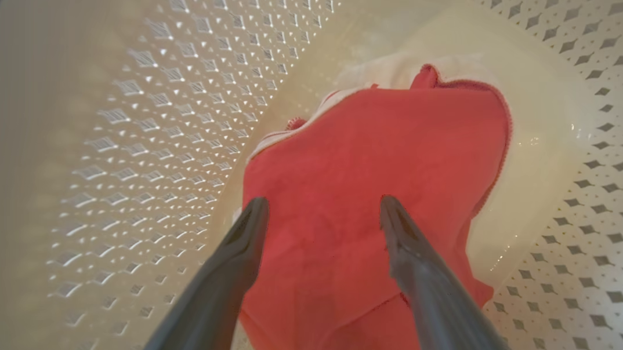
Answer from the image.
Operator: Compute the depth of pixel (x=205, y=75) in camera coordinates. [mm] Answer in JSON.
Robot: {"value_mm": 134}
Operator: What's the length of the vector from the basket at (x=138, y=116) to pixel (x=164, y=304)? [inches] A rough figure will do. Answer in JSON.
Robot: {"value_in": 4}
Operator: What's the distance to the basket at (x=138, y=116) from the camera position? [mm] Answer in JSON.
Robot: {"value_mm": 121}
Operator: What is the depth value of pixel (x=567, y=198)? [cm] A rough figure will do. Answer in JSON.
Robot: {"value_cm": 16}
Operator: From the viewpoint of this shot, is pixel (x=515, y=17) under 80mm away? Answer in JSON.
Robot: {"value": false}
